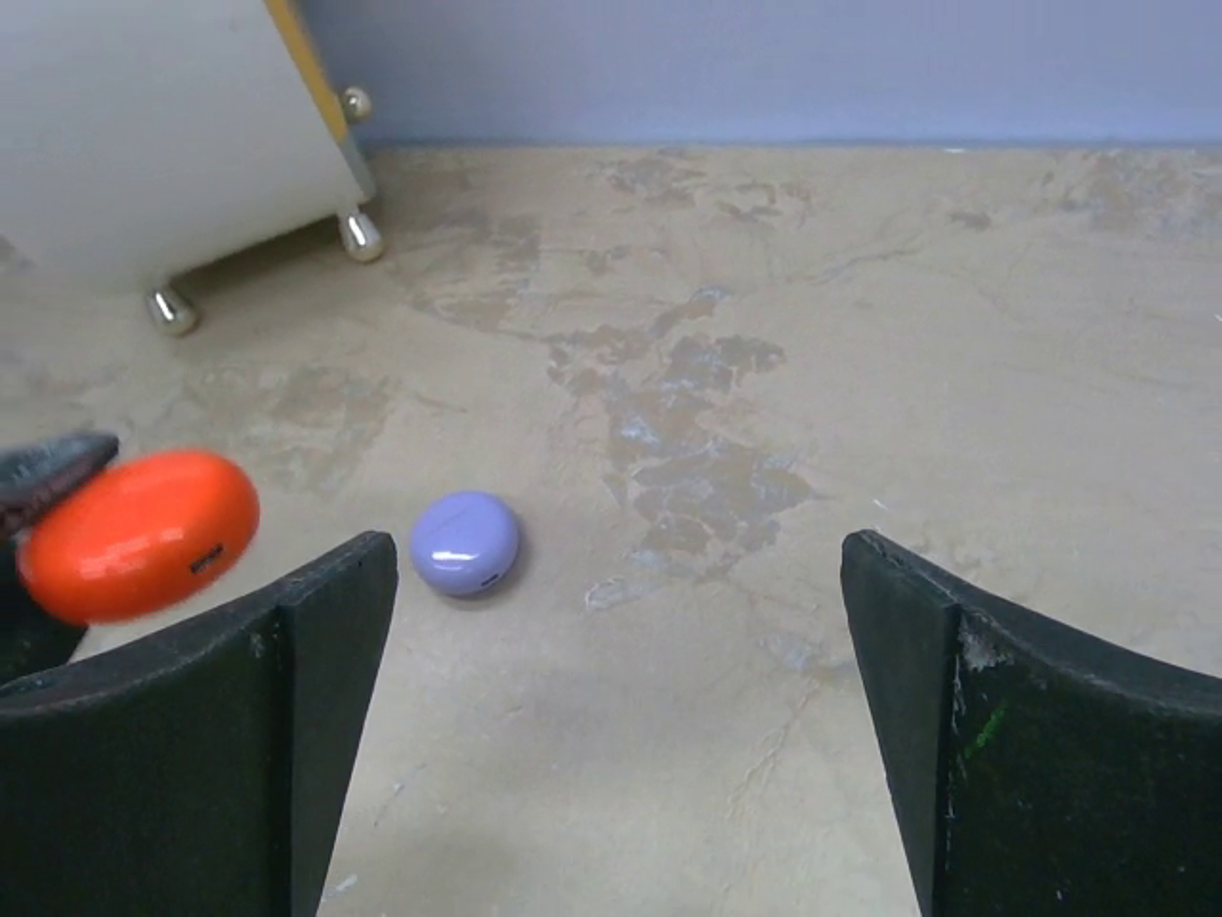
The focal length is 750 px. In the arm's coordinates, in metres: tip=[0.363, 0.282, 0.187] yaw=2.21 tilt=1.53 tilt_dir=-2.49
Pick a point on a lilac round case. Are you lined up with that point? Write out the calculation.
Lilac round case: at (464, 539)
Where the gripper would land, going straight down: (687, 775)
Offset right in the picture: about -0.093 m
Offset up in the picture: about 0.096 m
Picture right, in the arm's axes = (cos(yaw), sin(yaw)) = (cos(2.21), sin(2.21)) = (-0.597, 0.803)
Picture up, in the arm's axes = (-sin(yaw), cos(yaw)) = (-0.803, -0.597)
Move = offset right * picture right + offset up * picture up = -0.093 * (-0.597, 0.803) + 0.096 * (-0.803, -0.597) = (-0.022, -0.132) m
Goal = tip + move = (0.363, 0.282) + (-0.022, -0.132) = (0.341, 0.150) m
Length of the move = sqrt((-0.022)^2 + (-0.132)^2) = 0.134 m
Lined up (within 0.02 m)? 0.134 >= 0.02, so no
